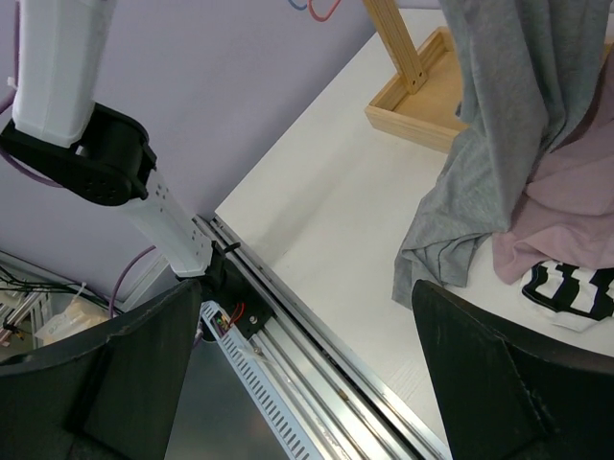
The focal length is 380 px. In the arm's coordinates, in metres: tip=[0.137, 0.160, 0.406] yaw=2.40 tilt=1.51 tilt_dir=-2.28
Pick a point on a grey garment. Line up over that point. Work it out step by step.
Grey garment: pixel (544, 77)
Spot straight below the gripper: (482, 424)
Error right in the picture ≈ 0.183 m
Error up in the picture ≈ 0.325 m
Picture right, in the arm's axes = (cos(yaw), sin(yaw)) = (cos(2.40), sin(2.40)) = (-0.737, 0.675)
Picture up, in the arm's axes = (-sin(yaw), cos(yaw)) = (-0.675, -0.737)
Move = error right × picture right + error up × picture up = 0.183 × (-0.737, 0.675) + 0.325 × (-0.675, -0.737) = (-0.354, -0.116) m
New position = tip + move = (0.137, 0.160) + (-0.354, -0.116) = (-0.217, 0.044) m
Length of the move = √((-0.354)² + (-0.116)²) = 0.373 m
Lined up before moving (within 0.02 m)? 0.373 ≥ 0.02, so no
